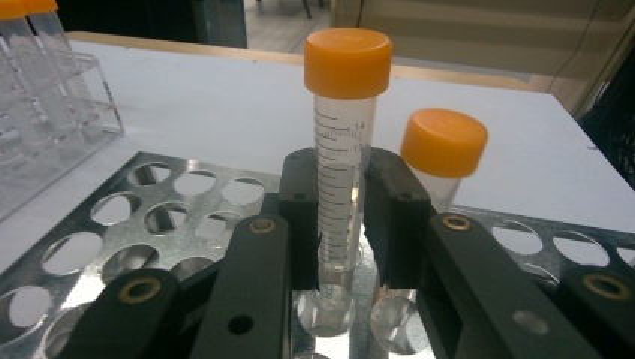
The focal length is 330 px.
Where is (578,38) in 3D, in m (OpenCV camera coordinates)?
(1.061, -0.574, 1.311)

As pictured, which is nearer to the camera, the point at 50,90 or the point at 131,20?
the point at 50,90

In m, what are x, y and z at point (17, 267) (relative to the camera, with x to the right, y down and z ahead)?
(-0.104, 0.030, 0.112)

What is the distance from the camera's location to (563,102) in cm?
145.7

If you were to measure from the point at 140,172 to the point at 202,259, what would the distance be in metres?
0.07

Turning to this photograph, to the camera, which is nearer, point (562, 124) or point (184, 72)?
point (562, 124)

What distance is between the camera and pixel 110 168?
26.7 cm

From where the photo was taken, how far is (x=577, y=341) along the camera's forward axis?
0.04 meters

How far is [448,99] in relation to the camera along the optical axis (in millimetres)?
396

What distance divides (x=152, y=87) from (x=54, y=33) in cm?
15.4

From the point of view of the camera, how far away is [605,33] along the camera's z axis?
1280mm

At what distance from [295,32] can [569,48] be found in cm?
220.8

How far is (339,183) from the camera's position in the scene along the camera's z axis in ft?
0.30

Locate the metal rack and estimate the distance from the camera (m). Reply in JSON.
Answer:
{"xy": [113, 240], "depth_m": 0.122}

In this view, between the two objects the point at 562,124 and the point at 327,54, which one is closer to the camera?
the point at 327,54

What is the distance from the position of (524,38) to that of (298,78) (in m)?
1.38

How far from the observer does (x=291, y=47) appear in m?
2.65

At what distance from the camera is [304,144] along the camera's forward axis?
0.31 metres

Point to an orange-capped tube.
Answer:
[343, 141]
